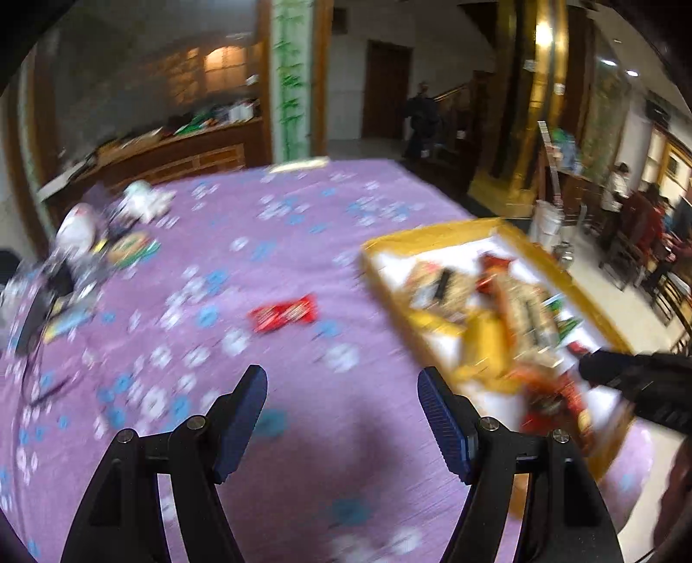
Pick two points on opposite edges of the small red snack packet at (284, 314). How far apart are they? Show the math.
Physical size ≈ 6.1 cm
Opposite edges: (252, 322), (315, 307)
Size in pixels = √((315 - 252)² + (322 - 307)²) = 65 px
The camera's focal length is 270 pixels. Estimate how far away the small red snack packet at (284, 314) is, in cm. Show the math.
Depth = focal length · physical size / size in pixels = 270 · 6.1 / 65 = 25.3 cm
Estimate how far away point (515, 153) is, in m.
1.434
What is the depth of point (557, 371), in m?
0.167
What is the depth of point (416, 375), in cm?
21.2
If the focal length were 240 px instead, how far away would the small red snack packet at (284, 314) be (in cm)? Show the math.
Depth = focal length · physical size / size in pixels = 240 · 6.1 / 65 = 22.5 cm
